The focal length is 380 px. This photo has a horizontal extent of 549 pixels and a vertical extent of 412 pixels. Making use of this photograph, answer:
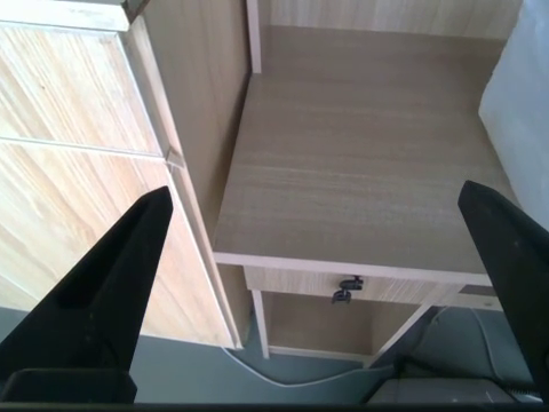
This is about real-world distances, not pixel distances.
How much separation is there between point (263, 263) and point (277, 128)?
20.8 centimetres

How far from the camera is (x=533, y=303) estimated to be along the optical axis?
92 millimetres

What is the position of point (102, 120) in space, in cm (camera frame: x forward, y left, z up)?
(33.8, 15.3, 7.5)

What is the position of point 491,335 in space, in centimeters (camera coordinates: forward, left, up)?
(107.2, -62.8, -37.7)

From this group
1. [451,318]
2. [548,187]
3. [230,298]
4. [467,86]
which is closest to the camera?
[548,187]

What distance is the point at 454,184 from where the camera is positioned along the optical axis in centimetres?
49.4

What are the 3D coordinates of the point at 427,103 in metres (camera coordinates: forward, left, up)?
(0.586, -0.238, 0.158)

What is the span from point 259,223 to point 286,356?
0.72 meters

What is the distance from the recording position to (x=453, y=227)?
1.498ft

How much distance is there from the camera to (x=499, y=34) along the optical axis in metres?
0.68

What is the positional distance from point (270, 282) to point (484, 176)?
1.064ft

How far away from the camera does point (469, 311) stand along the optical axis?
1110mm

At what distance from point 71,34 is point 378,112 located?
426 mm

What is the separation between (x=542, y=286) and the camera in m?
0.09

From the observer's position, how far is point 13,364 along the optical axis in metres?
0.07

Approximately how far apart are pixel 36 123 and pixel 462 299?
1.832 feet

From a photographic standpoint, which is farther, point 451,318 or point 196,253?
point 451,318

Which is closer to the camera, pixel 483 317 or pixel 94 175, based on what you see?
pixel 94 175

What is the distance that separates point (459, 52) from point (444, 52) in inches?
1.05

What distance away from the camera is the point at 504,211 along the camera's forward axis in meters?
0.11

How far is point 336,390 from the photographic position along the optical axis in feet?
3.27

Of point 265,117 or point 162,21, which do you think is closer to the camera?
point 162,21

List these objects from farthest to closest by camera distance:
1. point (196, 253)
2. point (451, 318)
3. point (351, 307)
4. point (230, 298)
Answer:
point (451, 318)
point (351, 307)
point (230, 298)
point (196, 253)
